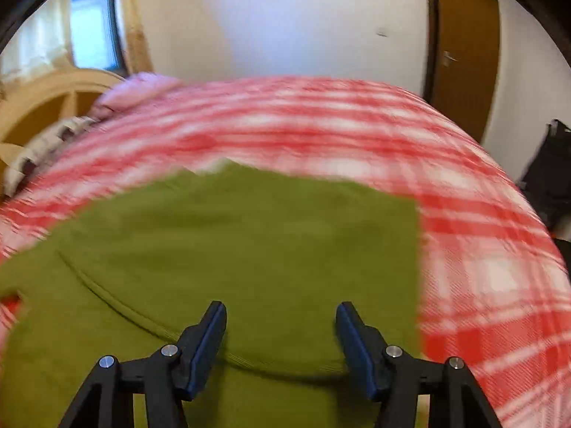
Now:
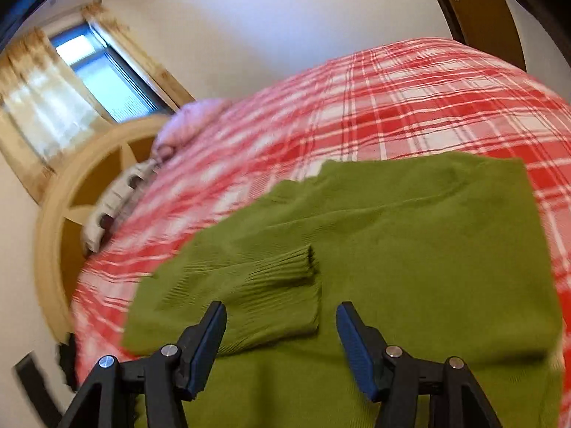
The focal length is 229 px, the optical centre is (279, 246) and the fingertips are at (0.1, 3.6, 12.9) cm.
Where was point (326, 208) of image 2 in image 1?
[209, 204]
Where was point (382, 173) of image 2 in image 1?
[273, 184]
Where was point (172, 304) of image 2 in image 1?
[52, 266]
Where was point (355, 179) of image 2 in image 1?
[246, 184]
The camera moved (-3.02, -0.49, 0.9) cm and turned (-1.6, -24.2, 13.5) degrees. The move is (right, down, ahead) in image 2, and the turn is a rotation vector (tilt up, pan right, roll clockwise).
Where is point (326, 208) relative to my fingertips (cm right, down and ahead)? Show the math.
In image 1: (209, 204)
Lens distortion: too large to triangulate
Depth ≈ 22.3 cm
Right of the camera ≈ 4.7 cm
Down from the camera ≈ -3.8 cm
From the fingertips = (right, down, depth) - fingertips = (4.7, -3.8, 22.3) - (0.1, 3.6, 12.9) = (4.6, -7.4, 9.4) cm
Between the fingers? no
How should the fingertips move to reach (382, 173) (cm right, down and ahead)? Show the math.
In image 1: (273, 184)
Lens distortion: too large to triangulate
Depth ≈ 20.8 cm
Right of the camera ≈ 10.4 cm
Down from the camera ≈ -7.4 cm
From the fingertips = (right, down, depth) - fingertips = (10.4, -7.4, 20.8) - (0.1, 3.6, 12.9) = (10.3, -11.0, 7.9) cm
Between the fingers? no
